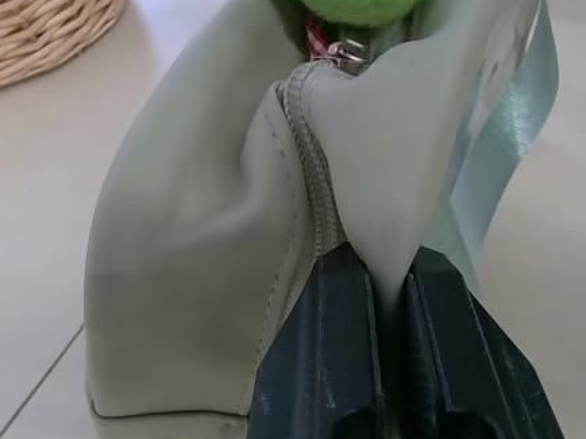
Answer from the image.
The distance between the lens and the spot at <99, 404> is 11.8 centimeters.
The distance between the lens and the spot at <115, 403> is 11.7 centimeters.
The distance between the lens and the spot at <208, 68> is 12.0 centimeters.
